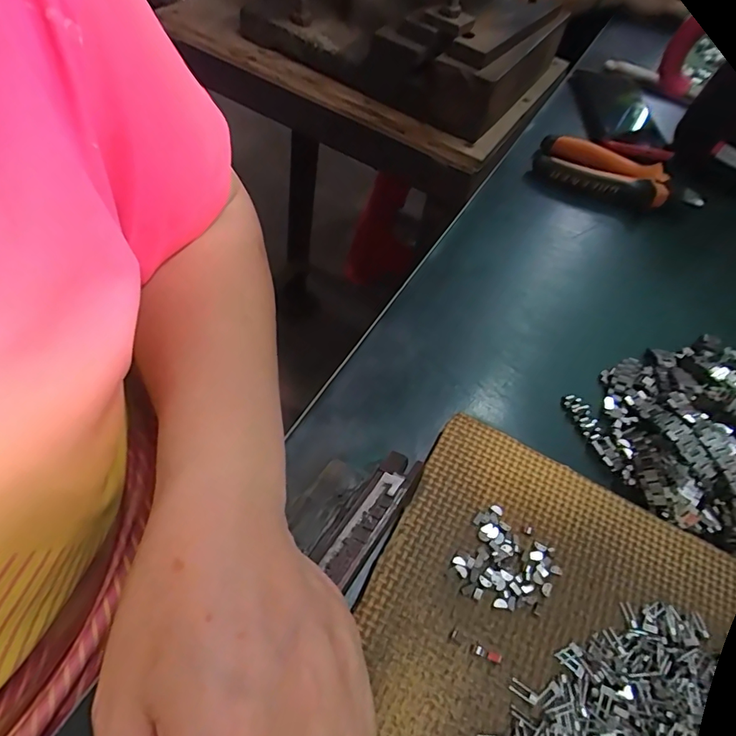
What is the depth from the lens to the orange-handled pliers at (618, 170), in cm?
45.6
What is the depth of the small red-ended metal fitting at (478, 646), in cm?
21.9
